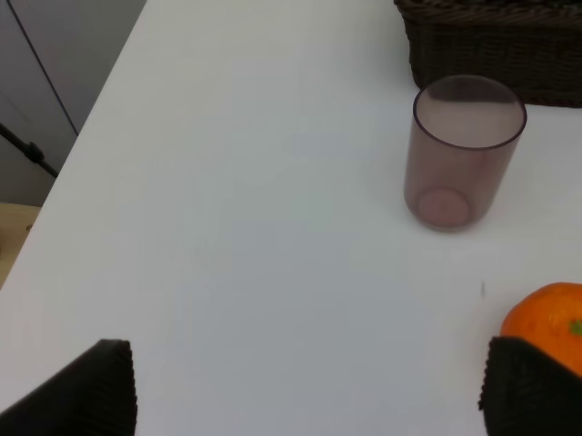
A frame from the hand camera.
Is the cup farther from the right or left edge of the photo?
left
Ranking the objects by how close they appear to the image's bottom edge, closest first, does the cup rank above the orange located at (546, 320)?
no
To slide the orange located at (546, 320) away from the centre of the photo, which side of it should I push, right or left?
left
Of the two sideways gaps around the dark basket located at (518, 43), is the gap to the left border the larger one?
yes
